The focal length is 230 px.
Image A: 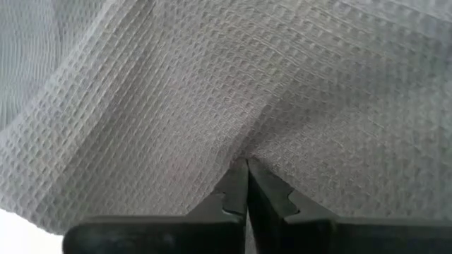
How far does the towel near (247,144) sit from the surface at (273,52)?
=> Roughly 4.2 centimeters.
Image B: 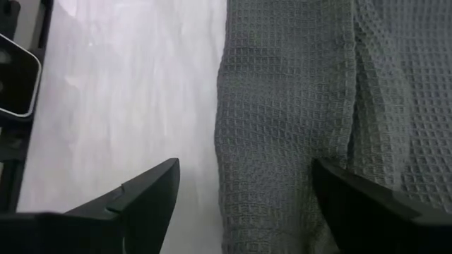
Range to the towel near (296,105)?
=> Roughly 11.1 centimeters.
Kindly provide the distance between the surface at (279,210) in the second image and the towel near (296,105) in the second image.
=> Roughly 4.9 centimeters.
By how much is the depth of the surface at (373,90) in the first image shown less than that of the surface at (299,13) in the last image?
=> 3.4 centimeters.
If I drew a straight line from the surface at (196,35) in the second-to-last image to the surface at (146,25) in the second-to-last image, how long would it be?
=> Roughly 2.3 centimeters.
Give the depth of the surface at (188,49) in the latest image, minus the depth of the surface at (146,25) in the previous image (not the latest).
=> 2.5 centimeters.
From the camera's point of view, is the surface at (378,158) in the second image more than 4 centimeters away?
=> Yes.
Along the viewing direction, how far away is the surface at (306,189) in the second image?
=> Roughly 10.4 centimeters.
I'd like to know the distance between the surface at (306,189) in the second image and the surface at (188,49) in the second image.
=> Roughly 9.6 centimeters.
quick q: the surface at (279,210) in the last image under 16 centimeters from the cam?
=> Yes.
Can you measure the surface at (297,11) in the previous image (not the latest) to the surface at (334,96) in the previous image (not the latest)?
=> Roughly 3.9 centimeters.
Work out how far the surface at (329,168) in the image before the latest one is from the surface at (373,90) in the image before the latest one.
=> Roughly 3.7 centimeters.
